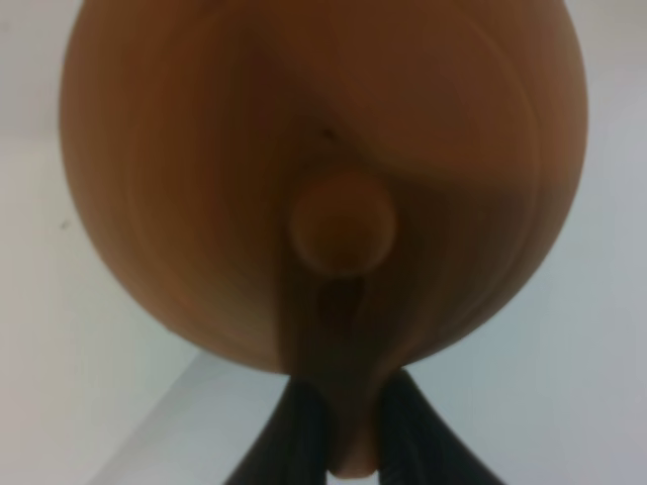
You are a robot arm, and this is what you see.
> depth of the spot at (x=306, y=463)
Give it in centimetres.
Roughly 9 cm from the viewpoint.
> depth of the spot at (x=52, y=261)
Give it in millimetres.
The depth is 227 mm.
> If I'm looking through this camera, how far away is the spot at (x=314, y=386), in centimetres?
11 cm, roughly.
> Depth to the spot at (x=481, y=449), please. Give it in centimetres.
That's 27 cm.
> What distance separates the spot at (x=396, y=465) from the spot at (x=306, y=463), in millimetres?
It's about 16 mm.
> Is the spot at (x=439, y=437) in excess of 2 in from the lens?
yes
